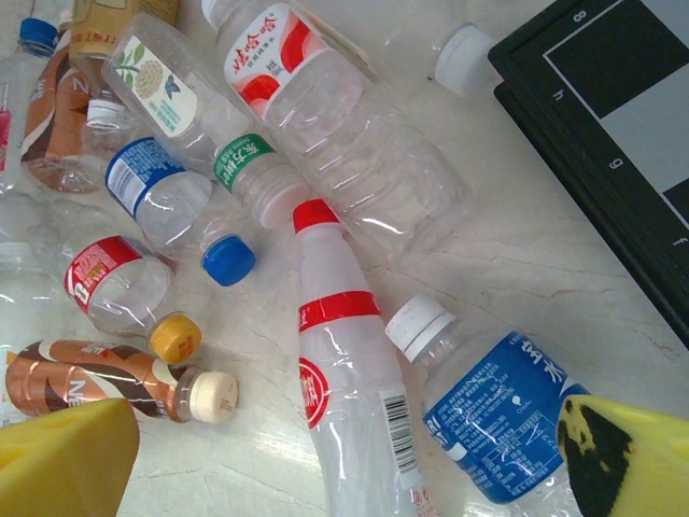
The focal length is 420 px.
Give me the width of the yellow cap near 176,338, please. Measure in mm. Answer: approx. 29mm
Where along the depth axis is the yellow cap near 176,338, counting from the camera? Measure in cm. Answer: approx. 26.6cm
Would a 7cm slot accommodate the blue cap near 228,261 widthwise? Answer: yes
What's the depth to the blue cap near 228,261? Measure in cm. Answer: approx. 26.5cm
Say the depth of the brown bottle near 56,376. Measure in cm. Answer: approx. 28.2cm
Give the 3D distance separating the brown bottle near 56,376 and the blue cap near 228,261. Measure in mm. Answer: approx. 145mm
